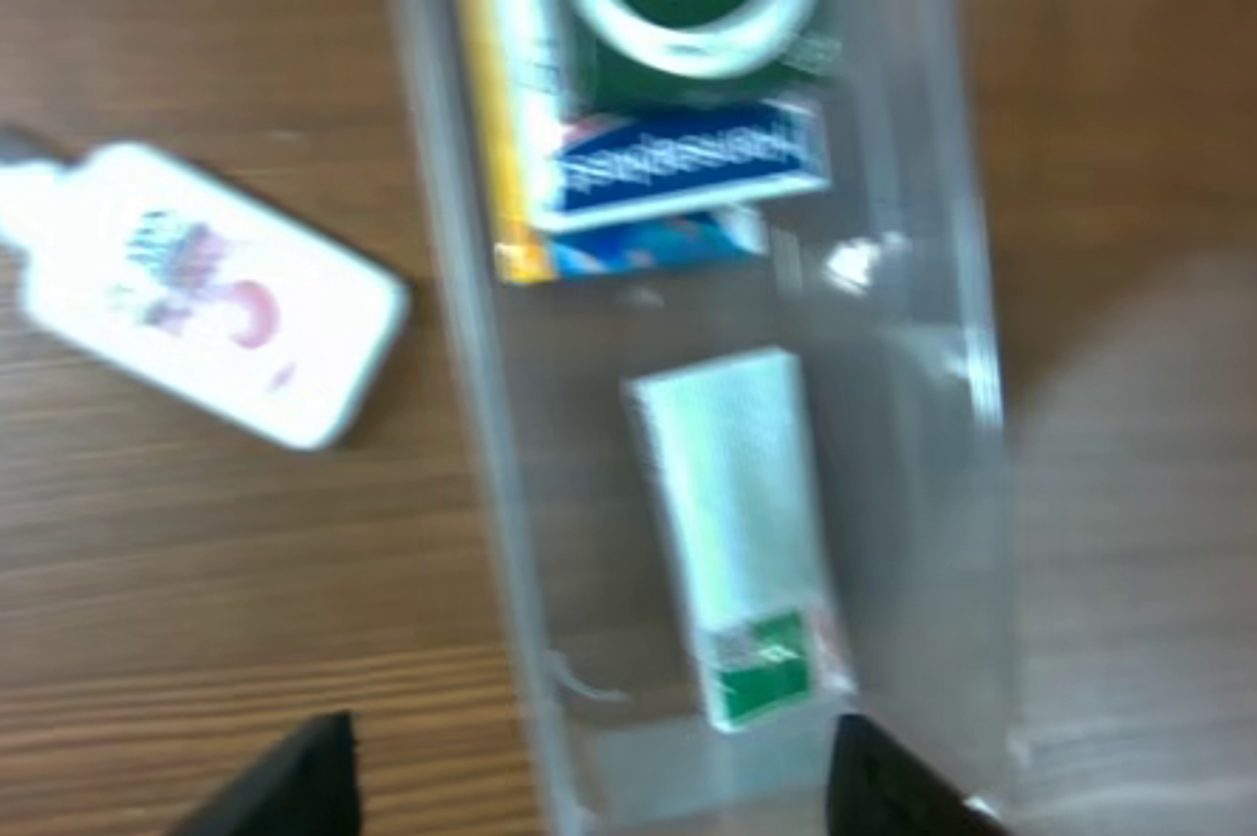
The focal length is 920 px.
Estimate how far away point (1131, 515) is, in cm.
35.8
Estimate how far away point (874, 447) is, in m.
0.337
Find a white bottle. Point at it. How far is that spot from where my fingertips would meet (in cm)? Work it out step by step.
Where the fingertips would meet: at (590, 762), depth ≈ 9.5 cm
White bottle: at (185, 281), depth ≈ 28.0 cm
Ahead = object depth - fingertip depth = 28.0 - 9.5 = 18.5 cm
Right of the fingertips ≈ -12.6 cm
Down from the fingertips ≈ -8.2 cm
Distance = sqrt(ahead^2 + right^2 + down^2) = sqrt(18.5^2 + (-12.6)^2 + (-8.2)^2) = 23.8 cm
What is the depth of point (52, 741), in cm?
29.8
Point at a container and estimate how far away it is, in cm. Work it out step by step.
Location: (682, 800)
Edge pixels: (479, 429), (995, 366)
Size in pixels = sqrt((995 - 479)^2 + (429 - 366)^2) = 520 px
Physical size ≈ 19.3 cm
Distance from the camera = focal length * physical size / size in pixels = 920 * 19.3 / 520 = 34.1 cm
